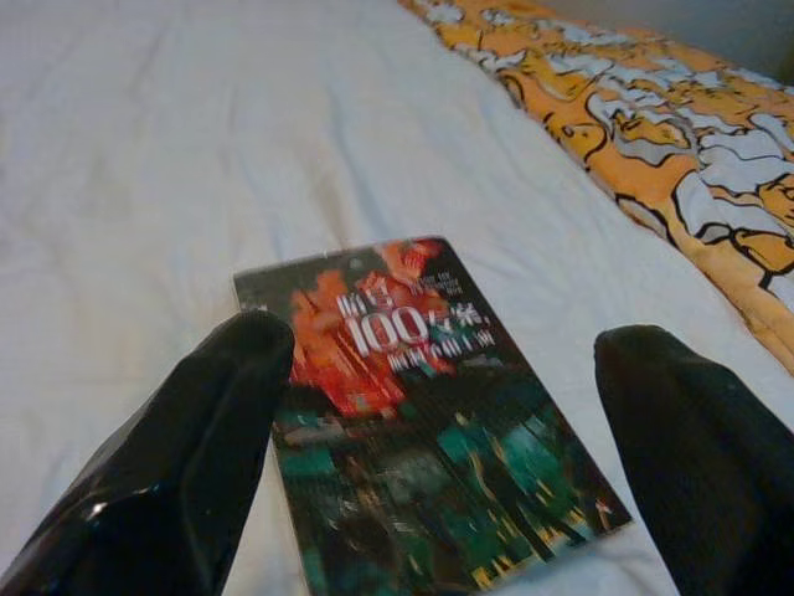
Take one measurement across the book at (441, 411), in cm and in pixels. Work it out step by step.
True size: about 13.6 cm
Edge pixels: (276, 452), (543, 387)
Apparent size = sqrt((543 - 276)^2 + (452 - 387)^2) = 275 px
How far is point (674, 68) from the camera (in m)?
0.955
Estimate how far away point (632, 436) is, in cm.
8.9
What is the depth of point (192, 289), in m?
0.294
